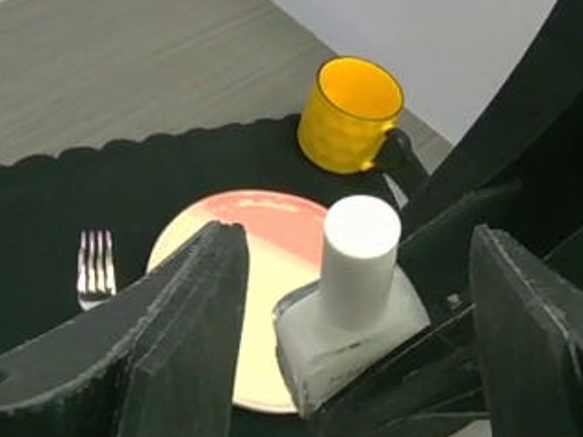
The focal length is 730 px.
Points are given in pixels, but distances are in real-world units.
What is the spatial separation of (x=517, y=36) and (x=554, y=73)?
0.623 metres

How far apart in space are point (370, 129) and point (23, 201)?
11.94 inches

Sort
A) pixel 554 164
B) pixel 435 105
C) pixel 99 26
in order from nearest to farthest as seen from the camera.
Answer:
pixel 554 164 → pixel 99 26 → pixel 435 105

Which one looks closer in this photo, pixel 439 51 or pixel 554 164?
pixel 554 164

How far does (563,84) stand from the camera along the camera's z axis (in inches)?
6.51

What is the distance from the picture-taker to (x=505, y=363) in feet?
0.352

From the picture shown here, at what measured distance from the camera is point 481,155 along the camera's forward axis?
0.180 metres

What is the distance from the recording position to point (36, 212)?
2.019 ft

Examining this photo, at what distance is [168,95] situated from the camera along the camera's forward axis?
2.446 feet

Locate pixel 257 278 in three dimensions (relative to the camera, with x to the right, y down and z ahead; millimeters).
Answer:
(-27, 49, 624)

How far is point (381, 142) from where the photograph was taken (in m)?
0.703

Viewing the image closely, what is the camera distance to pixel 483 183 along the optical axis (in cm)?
17.8

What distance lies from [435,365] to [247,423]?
398mm

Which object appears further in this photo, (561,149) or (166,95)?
(166,95)

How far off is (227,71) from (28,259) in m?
0.306

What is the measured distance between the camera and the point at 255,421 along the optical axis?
0.551 meters

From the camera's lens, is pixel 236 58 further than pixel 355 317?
Yes

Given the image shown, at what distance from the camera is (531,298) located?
9.9 centimetres

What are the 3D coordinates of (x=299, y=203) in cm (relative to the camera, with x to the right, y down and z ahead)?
(0.9, -1.5, 67.9)

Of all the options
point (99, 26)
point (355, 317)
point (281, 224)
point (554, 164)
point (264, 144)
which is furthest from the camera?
point (99, 26)

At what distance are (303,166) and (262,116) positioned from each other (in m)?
0.079

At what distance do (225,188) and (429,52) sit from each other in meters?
0.312

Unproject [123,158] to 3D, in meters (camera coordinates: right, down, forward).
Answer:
(-0.149, -0.055, 0.673)
